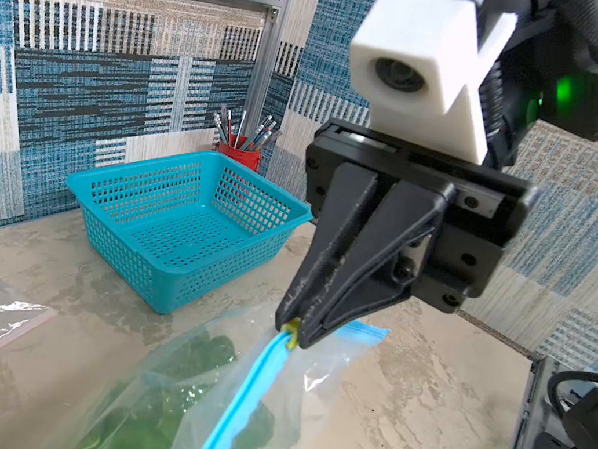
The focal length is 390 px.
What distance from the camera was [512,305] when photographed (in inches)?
31.56

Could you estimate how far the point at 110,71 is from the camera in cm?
62.0

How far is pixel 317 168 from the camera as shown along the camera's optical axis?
22.0cm

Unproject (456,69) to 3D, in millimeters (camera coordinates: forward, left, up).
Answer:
(142, -46, 45)

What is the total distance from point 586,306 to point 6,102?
3.115ft

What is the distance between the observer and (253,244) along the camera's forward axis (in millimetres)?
548

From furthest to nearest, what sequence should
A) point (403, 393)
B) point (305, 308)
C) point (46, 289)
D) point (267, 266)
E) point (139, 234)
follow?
point (267, 266)
point (139, 234)
point (403, 393)
point (46, 289)
point (305, 308)

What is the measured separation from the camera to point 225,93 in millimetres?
873

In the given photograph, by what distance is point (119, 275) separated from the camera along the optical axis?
0.536 metres

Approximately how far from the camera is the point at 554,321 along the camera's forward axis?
77.5cm

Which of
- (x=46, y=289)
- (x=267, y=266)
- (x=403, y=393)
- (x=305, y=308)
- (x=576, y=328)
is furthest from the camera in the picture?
(x=576, y=328)

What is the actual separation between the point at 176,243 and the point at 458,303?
1.723 ft

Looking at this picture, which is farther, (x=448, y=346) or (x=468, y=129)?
(x=448, y=346)

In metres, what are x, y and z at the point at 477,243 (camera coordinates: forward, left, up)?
(0.202, -0.076, -0.009)

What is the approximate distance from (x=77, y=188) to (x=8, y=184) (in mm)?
153

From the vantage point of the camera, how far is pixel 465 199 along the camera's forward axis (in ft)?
0.648

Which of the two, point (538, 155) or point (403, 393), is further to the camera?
point (538, 155)

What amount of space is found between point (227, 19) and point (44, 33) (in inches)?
14.62

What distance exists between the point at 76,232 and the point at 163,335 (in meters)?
0.246

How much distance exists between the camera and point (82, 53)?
567mm

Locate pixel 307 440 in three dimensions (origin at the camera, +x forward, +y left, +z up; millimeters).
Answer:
(444, -7, -230)

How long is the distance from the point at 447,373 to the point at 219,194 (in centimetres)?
48.7

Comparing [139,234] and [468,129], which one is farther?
[139,234]
